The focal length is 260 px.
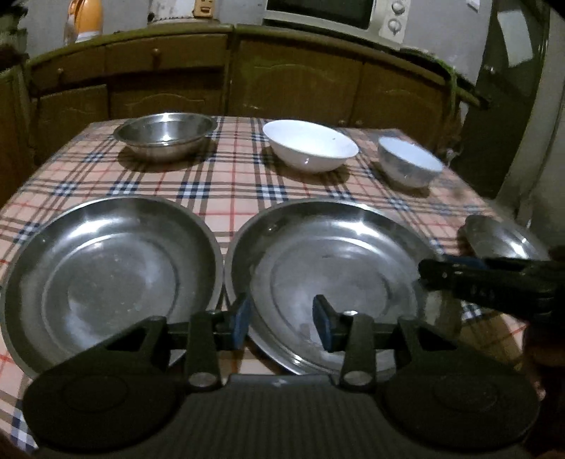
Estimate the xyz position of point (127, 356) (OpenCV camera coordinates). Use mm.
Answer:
(-45, 34, 62)

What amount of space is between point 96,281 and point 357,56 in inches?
31.42

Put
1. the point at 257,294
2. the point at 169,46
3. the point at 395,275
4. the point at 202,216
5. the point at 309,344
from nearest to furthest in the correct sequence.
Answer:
the point at 309,344 → the point at 257,294 → the point at 395,275 → the point at 202,216 → the point at 169,46

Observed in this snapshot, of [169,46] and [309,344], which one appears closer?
[309,344]

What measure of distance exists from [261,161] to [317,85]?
17.11 inches

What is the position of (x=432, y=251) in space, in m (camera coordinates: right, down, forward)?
(0.158, 0.011, 0.246)

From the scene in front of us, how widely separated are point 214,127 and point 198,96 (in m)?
0.399

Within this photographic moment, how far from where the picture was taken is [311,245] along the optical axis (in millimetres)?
265

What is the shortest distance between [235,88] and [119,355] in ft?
2.448

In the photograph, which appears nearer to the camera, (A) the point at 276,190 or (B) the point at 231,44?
(A) the point at 276,190

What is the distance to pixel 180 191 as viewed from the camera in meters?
0.309

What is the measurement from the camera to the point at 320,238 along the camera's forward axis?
0.895 ft

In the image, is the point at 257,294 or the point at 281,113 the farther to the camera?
the point at 281,113

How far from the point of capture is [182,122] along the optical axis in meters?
0.402

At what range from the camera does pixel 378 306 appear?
0.215 meters

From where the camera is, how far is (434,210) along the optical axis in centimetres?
38.2

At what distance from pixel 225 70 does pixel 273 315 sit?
691mm

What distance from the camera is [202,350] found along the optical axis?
0.073 m

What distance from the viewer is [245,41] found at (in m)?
0.553

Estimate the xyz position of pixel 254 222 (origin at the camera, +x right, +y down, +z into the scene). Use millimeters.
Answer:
(-26, -17, 240)

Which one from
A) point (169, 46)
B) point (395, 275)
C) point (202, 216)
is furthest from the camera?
point (169, 46)

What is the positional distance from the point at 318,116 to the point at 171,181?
21.70 inches

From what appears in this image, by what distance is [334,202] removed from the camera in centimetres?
28.4
